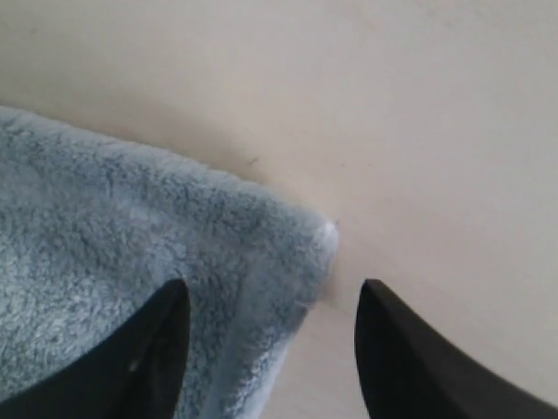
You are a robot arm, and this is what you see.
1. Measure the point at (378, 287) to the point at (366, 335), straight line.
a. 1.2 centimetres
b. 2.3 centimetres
a. 1.2 centimetres
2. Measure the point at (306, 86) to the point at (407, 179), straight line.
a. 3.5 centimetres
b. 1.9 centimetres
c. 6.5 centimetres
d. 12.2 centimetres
a. 3.5 centimetres
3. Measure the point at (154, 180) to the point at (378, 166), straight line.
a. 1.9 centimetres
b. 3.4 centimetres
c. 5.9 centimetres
c. 5.9 centimetres
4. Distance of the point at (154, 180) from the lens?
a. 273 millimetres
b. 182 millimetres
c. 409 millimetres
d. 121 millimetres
d. 121 millimetres
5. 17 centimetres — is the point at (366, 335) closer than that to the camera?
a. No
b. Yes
b. Yes
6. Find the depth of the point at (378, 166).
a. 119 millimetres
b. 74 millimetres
a. 119 millimetres
